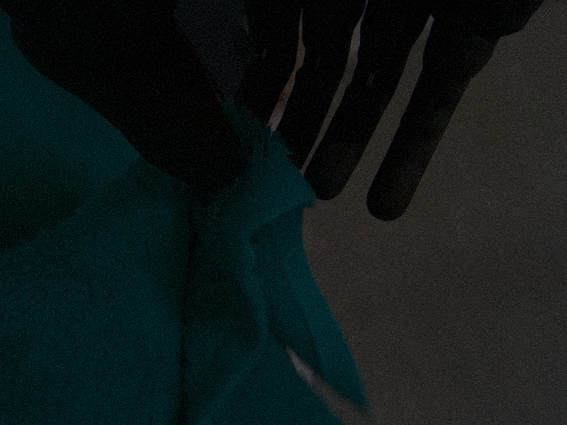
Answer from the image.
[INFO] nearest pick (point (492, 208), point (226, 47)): point (226, 47)
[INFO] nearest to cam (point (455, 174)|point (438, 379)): point (438, 379)
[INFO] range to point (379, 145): 74 cm
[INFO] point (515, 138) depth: 64 cm
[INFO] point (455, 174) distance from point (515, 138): 12 cm
